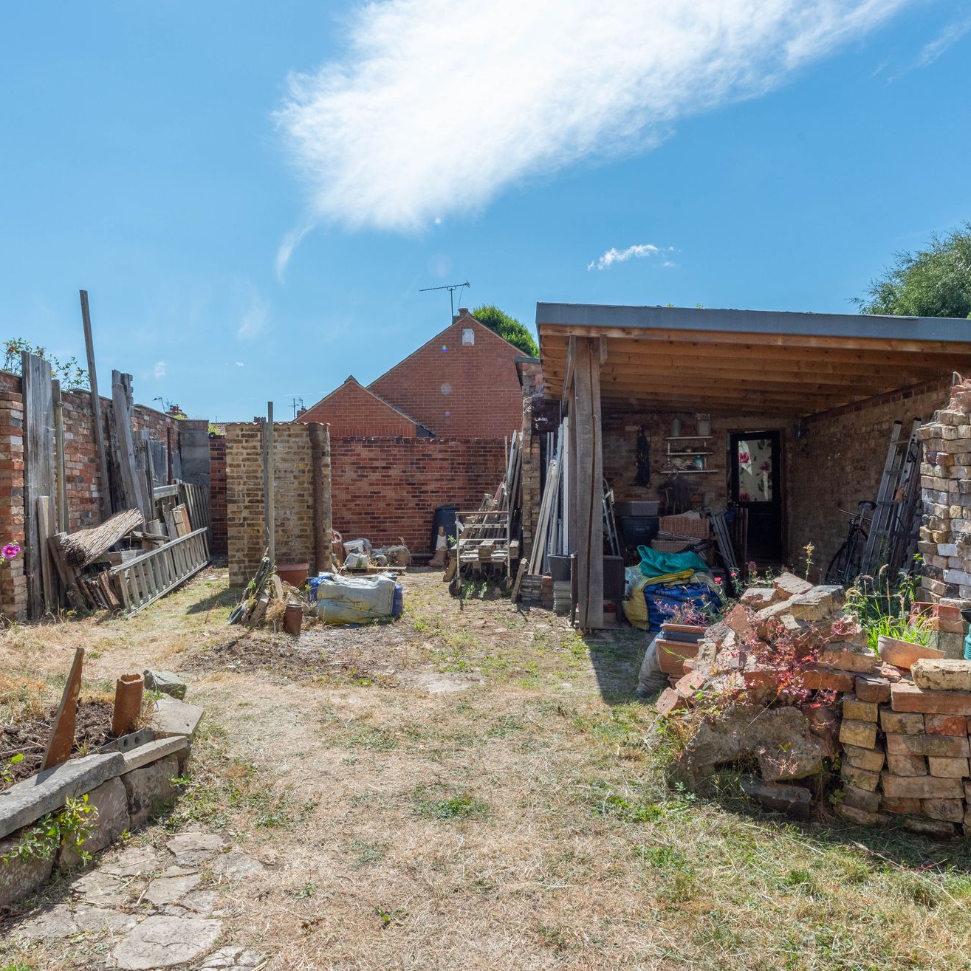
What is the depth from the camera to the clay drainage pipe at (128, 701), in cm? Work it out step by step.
Edges: (131, 674), (124, 734)
Physical size parallel to the image plane ≈ 29.5 cm
Size in the image = √((131 − 124)² + (734 − 674)²) = 60 px
Focal length ≈ 670 px
Distance = focal length × physical size / size in the image = 670 × 29.5 / 60 = 329.4 cm
